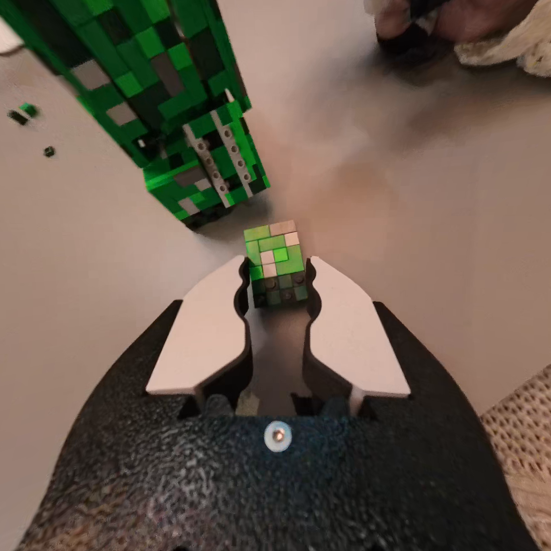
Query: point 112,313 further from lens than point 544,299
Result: Yep.
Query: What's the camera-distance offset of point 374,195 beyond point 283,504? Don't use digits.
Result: Five inches.
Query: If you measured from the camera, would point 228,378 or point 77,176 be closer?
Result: Point 228,378.
